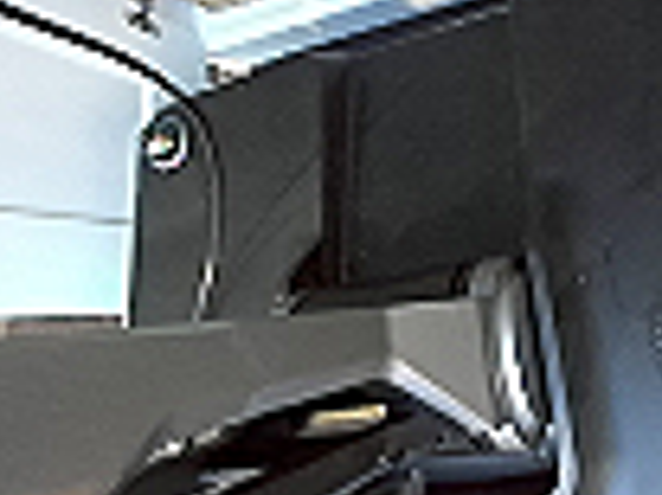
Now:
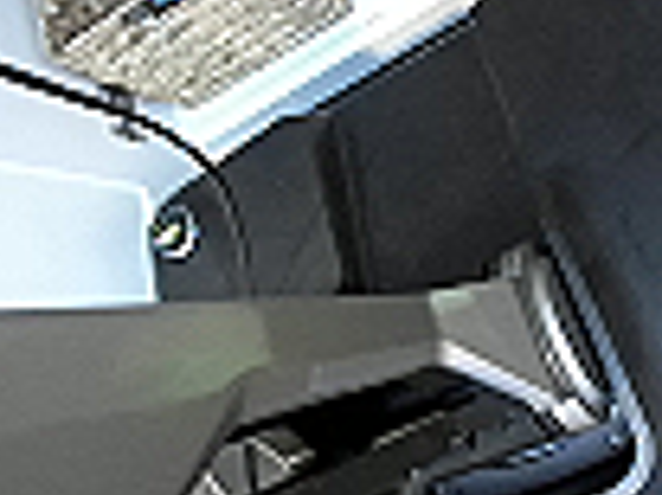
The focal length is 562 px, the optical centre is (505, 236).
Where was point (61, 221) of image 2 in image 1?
[54, 101]
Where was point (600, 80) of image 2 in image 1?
[622, 107]
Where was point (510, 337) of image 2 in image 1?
[461, 360]
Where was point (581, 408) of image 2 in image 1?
[516, 435]
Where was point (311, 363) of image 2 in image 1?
[251, 387]
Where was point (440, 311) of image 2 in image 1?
[396, 328]
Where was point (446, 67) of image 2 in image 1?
[474, 46]
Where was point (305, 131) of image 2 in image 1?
[317, 72]
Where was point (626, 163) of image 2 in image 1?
[624, 199]
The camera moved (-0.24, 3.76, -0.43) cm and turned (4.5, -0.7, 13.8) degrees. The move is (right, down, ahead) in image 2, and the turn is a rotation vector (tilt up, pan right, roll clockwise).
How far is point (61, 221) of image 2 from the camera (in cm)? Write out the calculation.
Match in image 1: (54, 101)
Lens distortion: small
With the camera's turn undone = (54, 101) rotated by (-4.5, 0.7, -13.8) degrees = (55, 255)
Parallax in y = 255 - 221 = 34 px
Pixels from centre = 255 - 236 = 19 px
Depth = (focal length * move down - pixels from centre * move ahead) / parallax = (562 * 3.76 - 19 * (-0.43)) / 34 = (2113.12 - (-8.17)) / 34 = 2121.29 / 34 = 62.4 cm
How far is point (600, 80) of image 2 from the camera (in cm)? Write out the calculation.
Match in image 1: (622, 107)
Lens distortion: small
With the camera's turn undone = (622, 107) rotated by (-4.5, 0.7, -13.8) degrees = (599, 128)
Parallax in y = 128 - 80 = 48 px
Pixels from centre = 128 - 236 = -108 px
Depth = (focal length * move down - pixels from centre * move ahead) / parallax = (562 * 3.76 - (-108) * (-0.43)) / 48 = (2113.12 - 46.44) / 48 = 2066.68 / 48 = 43.1 cm
